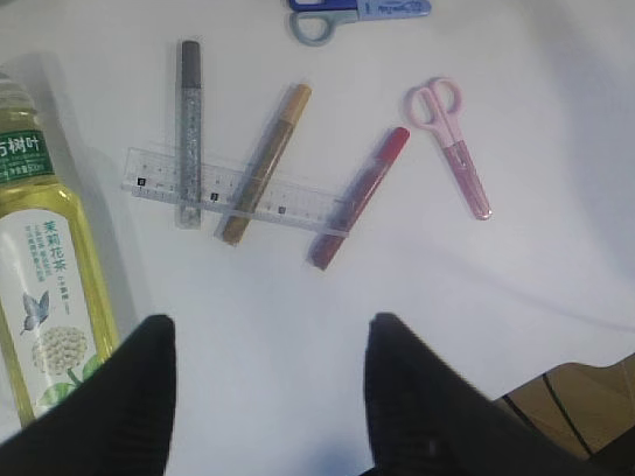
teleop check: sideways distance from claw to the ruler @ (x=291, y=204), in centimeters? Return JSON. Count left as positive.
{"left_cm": -1.7}

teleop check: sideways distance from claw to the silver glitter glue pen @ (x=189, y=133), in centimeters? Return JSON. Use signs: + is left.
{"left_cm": 5.4}

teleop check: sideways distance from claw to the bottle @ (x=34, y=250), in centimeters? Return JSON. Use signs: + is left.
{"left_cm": 12.7}

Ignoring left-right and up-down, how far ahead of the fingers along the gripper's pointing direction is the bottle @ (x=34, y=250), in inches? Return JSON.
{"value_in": 7.1}

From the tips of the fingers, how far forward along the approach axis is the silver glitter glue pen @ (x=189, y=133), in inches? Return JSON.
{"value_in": 11.2}

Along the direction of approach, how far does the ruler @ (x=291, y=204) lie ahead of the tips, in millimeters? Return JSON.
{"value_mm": 291}

